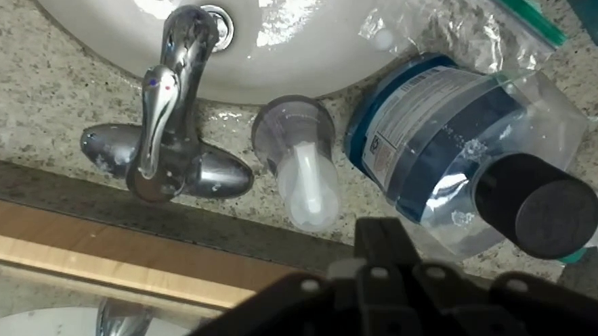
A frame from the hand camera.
Operator: Measure the straight-line distance from the spot at pixel (3, 130) to the spot at pixel (61, 271). Measure in cm.
Robot: 18.6
Operator: So how far away from us is the spot at pixel (588, 66) in this picture in cm?
Robot: 48.5
Operator: Which of the spot at pixel (3, 130) or the spot at pixel (61, 271) is the shorter distance from the camera?
Robot: spot at pixel (61, 271)
